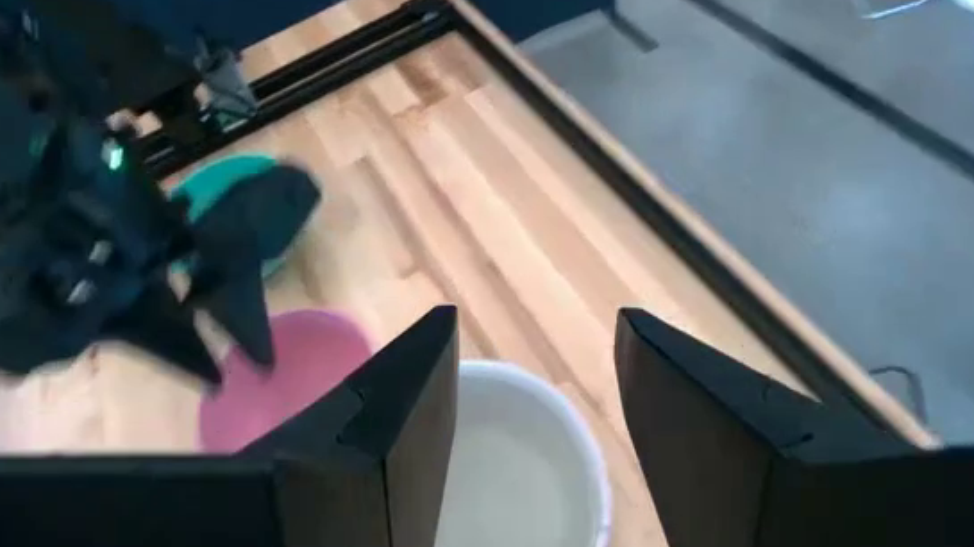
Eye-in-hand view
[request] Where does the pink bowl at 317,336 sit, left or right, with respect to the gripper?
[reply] left
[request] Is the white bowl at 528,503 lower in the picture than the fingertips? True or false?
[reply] true
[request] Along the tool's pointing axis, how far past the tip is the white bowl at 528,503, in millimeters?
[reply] about 240 millimeters
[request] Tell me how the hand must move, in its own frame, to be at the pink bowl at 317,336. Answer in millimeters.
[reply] left by 153 millimeters; down by 205 millimeters; forward by 347 millimeters
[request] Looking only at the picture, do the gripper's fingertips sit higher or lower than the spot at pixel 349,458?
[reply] higher
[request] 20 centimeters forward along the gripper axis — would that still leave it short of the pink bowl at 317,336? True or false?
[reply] true
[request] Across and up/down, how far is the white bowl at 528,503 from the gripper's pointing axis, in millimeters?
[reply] right by 24 millimeters; down by 283 millimeters
